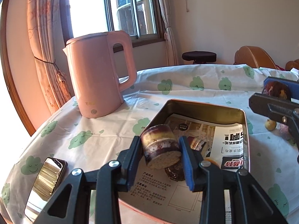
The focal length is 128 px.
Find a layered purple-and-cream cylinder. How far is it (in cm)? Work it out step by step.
Location: (160, 148)
Edge pixels: (143, 151), (178, 141)
Span in pixels = √((178 - 143)² + (151 - 141)²) = 36 px
Physical span ≈ 2.9 cm
Distance = focal length · physical span / span in pixels = 128 · 2.9 / 36 = 10.3 cm
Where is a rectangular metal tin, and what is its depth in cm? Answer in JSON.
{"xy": [161, 115], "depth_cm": 22.6}
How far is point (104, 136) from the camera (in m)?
0.243
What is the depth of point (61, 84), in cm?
63.5
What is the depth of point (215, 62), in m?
2.195
